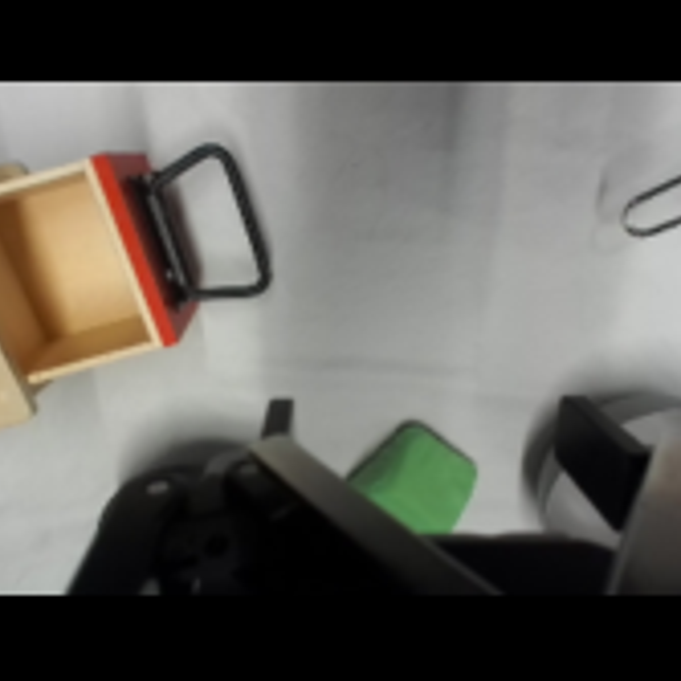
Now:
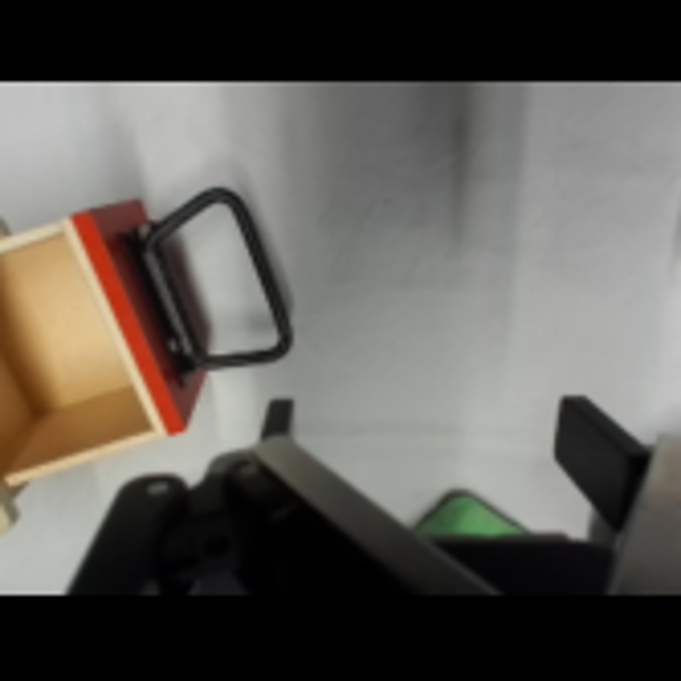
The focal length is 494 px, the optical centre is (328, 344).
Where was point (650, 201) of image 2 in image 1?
[576, 174]
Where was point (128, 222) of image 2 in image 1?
[135, 170]
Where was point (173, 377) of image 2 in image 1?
[169, 303]
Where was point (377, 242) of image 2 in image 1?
[346, 199]
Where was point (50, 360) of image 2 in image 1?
[63, 292]
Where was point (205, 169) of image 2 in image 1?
[202, 129]
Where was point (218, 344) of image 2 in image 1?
[207, 280]
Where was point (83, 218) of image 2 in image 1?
[100, 159]
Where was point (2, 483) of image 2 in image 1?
[25, 380]
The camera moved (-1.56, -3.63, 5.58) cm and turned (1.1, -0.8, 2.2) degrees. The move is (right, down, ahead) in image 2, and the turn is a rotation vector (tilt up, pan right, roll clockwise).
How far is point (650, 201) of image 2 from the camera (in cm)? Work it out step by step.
In image 1: (576, 174)
Lens distortion: small
With the camera's turn undone = (576, 174) rotated by (-1.1, 0.8, -2.2) degrees = (576, 174)
Parallax in x = 576 - 650 = -74 px
Pixels from centre = 576 - 328 = 248 px
Depth = (focal length * move right - pixels from centre * move ahead) / parallax = (494 * (-1.56) - 248 * 5.58) / (-74) = (-770.64 - 1383.84) / (-74) = -2154.48 / (-74) = 29.1 cm
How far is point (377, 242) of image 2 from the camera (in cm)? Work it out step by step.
In image 1: (346, 199)
Lens distortion: small
With the camera's turn undone = (346, 199) rotated by (-1.1, 0.8, -2.2) degrees = (347, 208)
Parallax in y = 208 - 242 = -34 px
Pixels from centre = 208 - 344 = -136 px
Depth = (focal length * move down - pixels from centre * move ahead) / parallax = (494 * (-3.63) - (-136) * 5.58) / (-34) = (-1793.22 - (-758.88)) / (-34) = -1034.34 / (-34) = 30.4 cm
